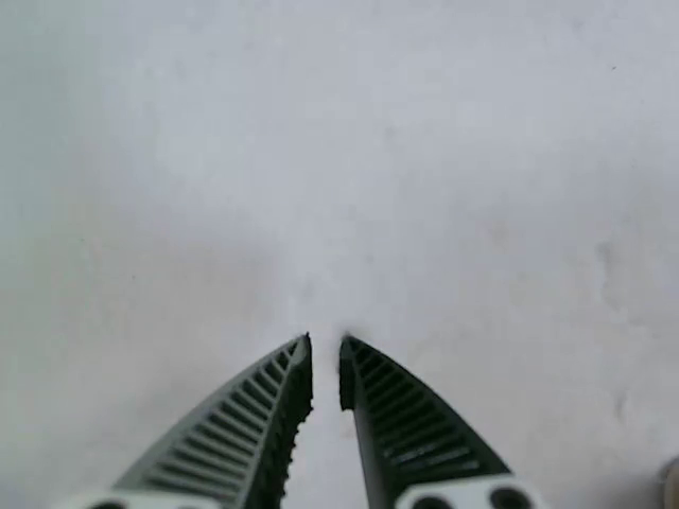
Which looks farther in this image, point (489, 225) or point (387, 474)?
point (489, 225)

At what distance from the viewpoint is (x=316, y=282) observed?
0.567ft

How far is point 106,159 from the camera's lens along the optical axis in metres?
0.17

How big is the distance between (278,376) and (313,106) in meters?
0.11

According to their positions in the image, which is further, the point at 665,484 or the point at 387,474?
the point at 665,484

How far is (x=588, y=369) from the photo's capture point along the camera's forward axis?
0.598 ft

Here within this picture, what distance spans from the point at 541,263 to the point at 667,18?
0.396 ft

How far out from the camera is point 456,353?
0.18 metres

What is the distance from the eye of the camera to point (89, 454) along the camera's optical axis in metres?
0.16

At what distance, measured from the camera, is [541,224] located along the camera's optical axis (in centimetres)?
18.6

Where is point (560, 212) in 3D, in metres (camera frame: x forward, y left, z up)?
(0.187, -0.090, 0.014)

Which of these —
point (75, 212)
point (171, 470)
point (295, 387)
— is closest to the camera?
point (171, 470)

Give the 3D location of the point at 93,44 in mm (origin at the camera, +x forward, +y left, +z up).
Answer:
(171, 83, 72)

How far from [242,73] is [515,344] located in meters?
0.14

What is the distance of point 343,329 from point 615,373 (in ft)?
0.35

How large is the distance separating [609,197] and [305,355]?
0.14 metres

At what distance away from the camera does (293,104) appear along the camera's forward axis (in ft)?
0.58

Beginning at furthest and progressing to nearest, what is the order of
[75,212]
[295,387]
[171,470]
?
[75,212] → [295,387] → [171,470]

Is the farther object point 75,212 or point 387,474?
point 75,212

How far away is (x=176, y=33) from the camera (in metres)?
0.17

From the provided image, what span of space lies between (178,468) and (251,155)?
0.382 ft

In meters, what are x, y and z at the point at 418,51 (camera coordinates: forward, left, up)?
(0.186, -0.035, 0.076)

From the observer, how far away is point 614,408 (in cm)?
18.2
